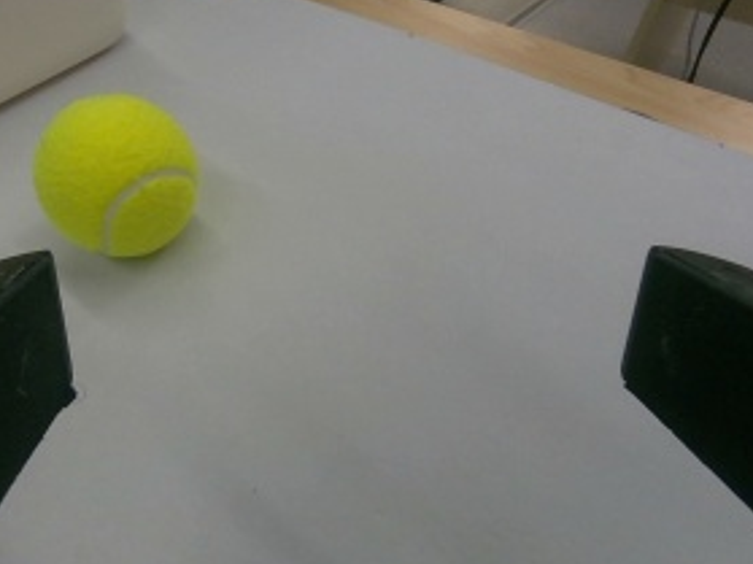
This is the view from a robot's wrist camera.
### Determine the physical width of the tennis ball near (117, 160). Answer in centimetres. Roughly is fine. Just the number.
6

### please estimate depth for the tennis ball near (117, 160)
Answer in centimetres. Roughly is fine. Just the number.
22

